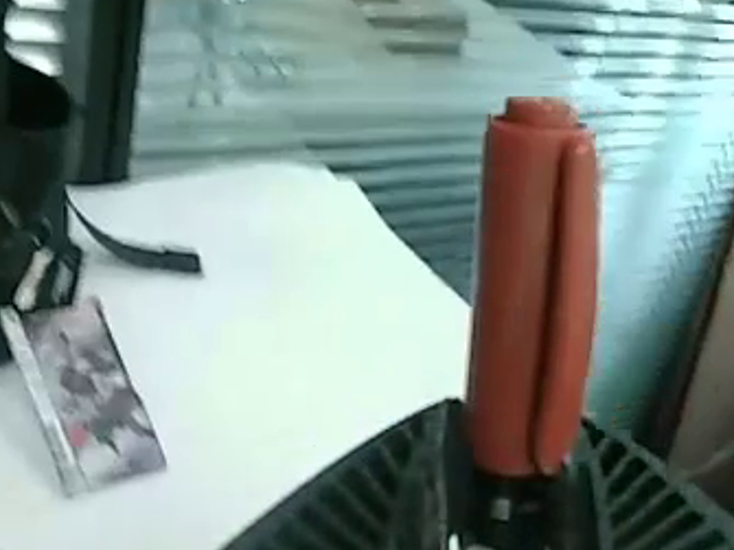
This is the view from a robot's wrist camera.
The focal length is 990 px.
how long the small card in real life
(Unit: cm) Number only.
8.1
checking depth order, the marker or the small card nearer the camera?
marker
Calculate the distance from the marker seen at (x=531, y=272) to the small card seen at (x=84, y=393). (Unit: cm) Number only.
37.6
